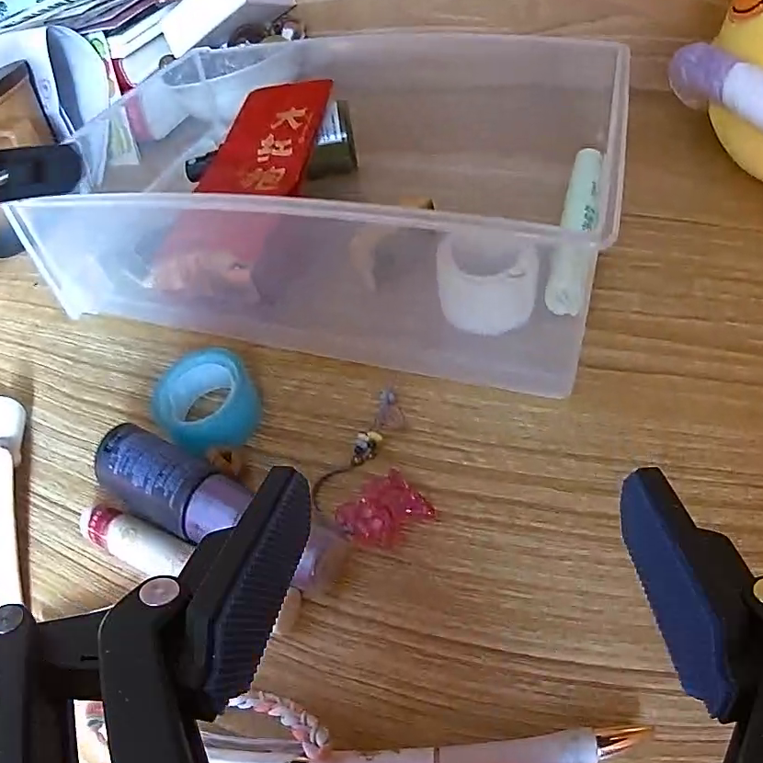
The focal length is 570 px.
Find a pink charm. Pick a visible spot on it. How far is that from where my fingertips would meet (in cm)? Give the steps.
Where the fingertips would meet: at (466, 493), depth ~ 12.9 cm
Pink charm: at (388, 505), depth ~ 16.7 cm
Ahead = object depth - fingertip depth = 16.7 - 12.9 = 3.8 cm
Right of the fingertips ~ -2.4 cm
Down from the fingertips ~ 1.5 cm
Total distance = sqrt(ahead**2 + right**2 + down**2) = sqrt(3.8**2 + (-2.4)**2 + 1.5**2) = 4.7 cm
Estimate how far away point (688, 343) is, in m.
0.20
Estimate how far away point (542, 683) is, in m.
0.13
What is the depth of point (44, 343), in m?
0.23
